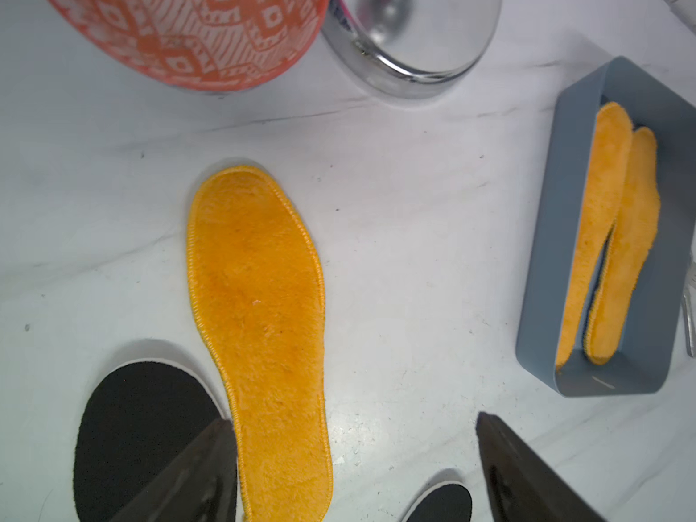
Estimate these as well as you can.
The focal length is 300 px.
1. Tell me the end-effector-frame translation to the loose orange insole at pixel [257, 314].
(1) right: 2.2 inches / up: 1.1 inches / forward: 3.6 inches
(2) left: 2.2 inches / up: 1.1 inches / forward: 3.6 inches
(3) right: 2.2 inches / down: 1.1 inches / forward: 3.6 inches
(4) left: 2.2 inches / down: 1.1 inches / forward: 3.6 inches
4
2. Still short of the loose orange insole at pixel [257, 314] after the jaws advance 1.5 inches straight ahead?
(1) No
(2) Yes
2
